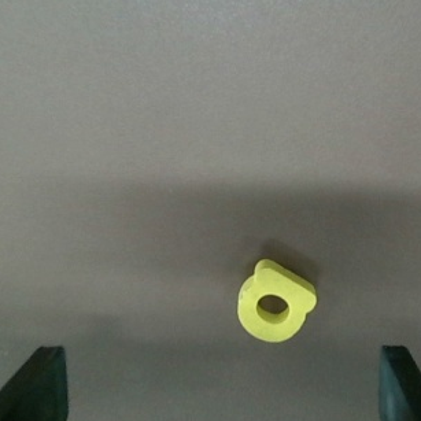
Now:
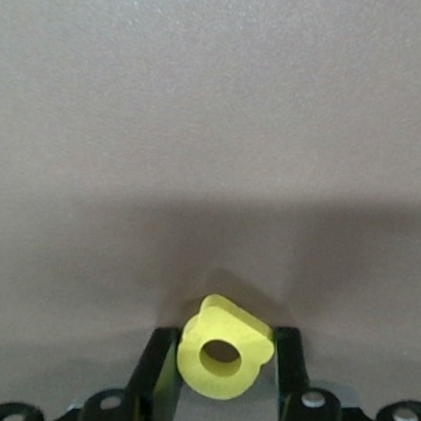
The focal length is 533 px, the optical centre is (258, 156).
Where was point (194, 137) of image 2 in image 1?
[274, 129]
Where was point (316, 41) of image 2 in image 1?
[376, 53]
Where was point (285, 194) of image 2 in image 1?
[347, 176]
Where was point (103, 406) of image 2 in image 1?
on the gripper
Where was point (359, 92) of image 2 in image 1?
[410, 95]
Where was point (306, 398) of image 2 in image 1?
on the gripper
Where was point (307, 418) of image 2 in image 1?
on the gripper
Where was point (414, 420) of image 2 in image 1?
on the gripper
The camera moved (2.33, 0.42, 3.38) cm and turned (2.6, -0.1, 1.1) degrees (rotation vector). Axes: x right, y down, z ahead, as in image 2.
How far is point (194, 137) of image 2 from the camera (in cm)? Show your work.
In image 1: (274, 129)
Lens distortion: small
Corrected for the turn = (274, 129) rotated by (-2.6, 0.1, -1.1) degrees = (275, 153)
Parallax in x = 275 - 194 = 81 px
Pixels from centre = 275 - 258 = 17 px
Depth = (focal length × move right - pixels from centre × move ahead) / parallax = (533 × 2.33 - 17 × 3.38) / 81 = (1241.89 - 57.46) / 81 = 1184.43 / 81 = 14.6 cm
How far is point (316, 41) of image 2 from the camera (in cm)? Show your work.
In image 1: (376, 53)
Lens distortion: small
Corrected for the turn = (376, 53) rotated by (-2.6, 0.1, -1.1) degrees = (374, 76)
Parallax in x = 374 - 316 = 58 px
Pixels from centre = 374 - 258 = 116 px
Depth = (focal length × move right - pixels from centre × move ahead) / parallax = (533 × 2.33 - 116 × 3.38) / 58 = (1241.89 - 392.08) / 58 = 849.81 / 58 = 14.7 cm
